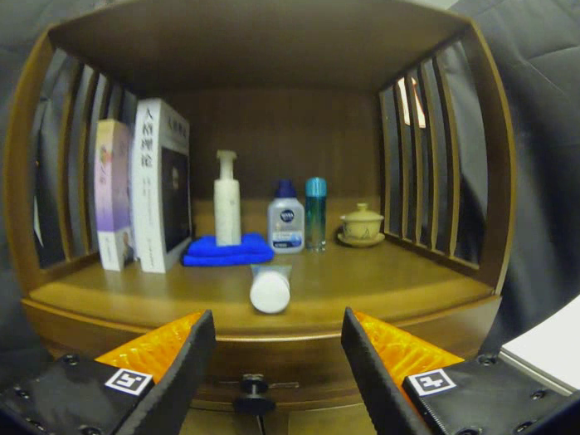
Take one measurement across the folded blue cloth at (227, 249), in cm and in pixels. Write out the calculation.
Real span ≈ 12.3 cm
Edge pixels: (185, 252), (270, 247)
Apparent span = √((270 − 185)² + (252 − 247)²) = 85 px
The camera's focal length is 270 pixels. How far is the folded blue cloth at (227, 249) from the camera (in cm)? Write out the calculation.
Distance = focal length × real span / apparent span = 270 × 12.3 / 85 = 39.1 cm
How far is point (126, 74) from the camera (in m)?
0.360
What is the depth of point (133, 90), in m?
0.438
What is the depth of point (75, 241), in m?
0.301
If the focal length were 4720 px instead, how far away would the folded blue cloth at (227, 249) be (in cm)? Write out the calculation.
Distance = focal length × real span / apparent span = 4720 × 12.3 / 85 = 683.0 cm
